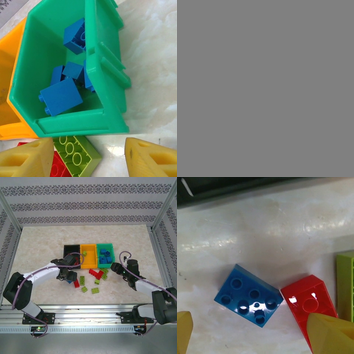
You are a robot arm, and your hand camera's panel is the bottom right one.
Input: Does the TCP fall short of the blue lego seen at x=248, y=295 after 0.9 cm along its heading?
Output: yes
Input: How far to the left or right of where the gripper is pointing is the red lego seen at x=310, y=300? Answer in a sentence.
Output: My estimate is 4.9 cm to the right.
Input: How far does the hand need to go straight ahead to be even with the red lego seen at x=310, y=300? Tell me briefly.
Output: The red lego seen at x=310, y=300: 2.4 cm.
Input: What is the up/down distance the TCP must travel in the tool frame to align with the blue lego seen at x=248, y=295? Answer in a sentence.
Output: Jog 0.4 cm up.
